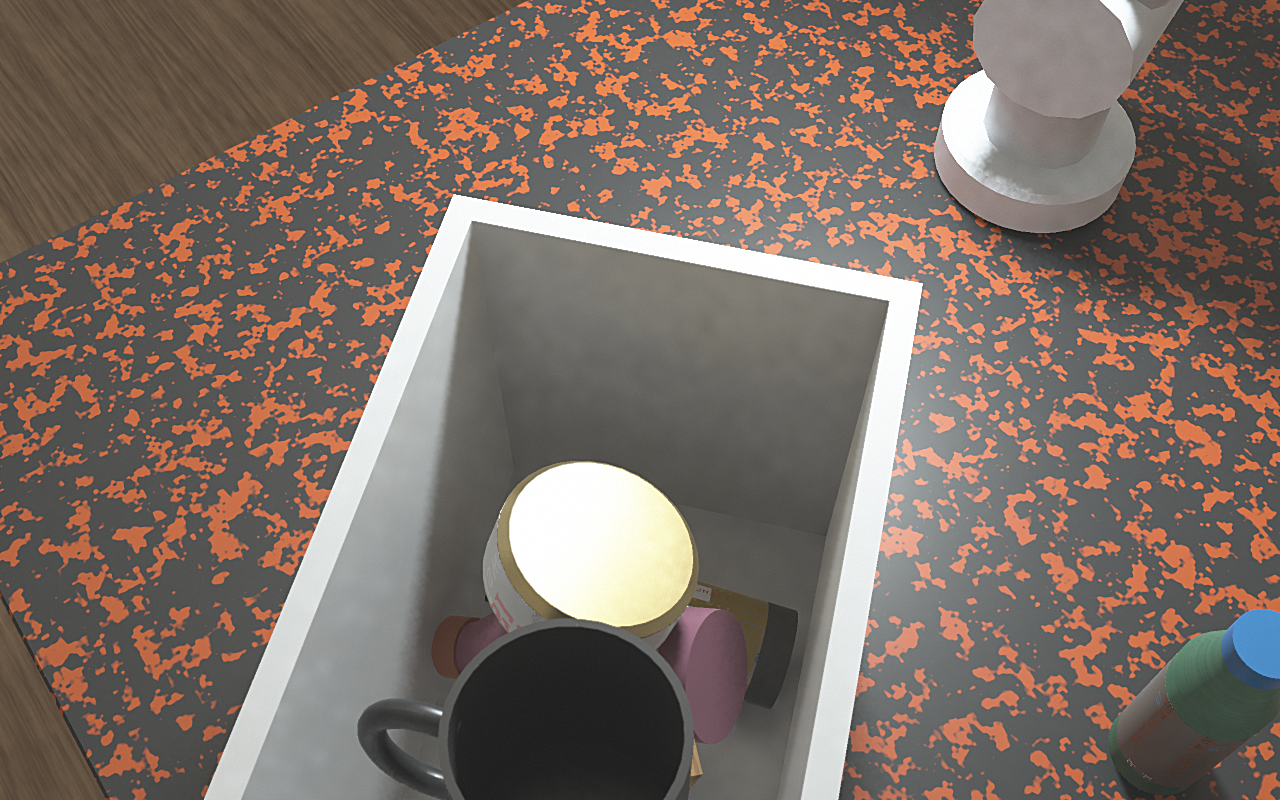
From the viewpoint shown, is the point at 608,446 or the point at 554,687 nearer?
the point at 554,687

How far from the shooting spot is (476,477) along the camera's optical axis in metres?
0.658

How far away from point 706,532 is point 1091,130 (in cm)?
33.8

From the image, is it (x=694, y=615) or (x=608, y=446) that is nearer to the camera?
(x=694, y=615)

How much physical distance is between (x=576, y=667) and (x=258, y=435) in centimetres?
35.9

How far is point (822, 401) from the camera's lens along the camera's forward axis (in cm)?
60.9

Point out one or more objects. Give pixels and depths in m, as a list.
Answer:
- mug (548,721): 0.498 m
- can (590,552): 0.528 m

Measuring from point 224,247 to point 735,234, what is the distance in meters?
0.320

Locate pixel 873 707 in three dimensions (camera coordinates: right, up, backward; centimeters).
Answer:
(11.8, -15.6, -67.2)

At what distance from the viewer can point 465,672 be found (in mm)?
430

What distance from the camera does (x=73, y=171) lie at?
204.2cm

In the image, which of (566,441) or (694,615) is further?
(566,441)

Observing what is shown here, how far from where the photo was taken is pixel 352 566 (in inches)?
19.47

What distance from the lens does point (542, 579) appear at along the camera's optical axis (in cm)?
51.3

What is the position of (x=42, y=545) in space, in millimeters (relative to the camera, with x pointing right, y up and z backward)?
(-325, -79, -721)

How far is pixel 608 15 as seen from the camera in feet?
3.073

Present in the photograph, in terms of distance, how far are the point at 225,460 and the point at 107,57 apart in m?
1.670

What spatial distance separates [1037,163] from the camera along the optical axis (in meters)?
0.813
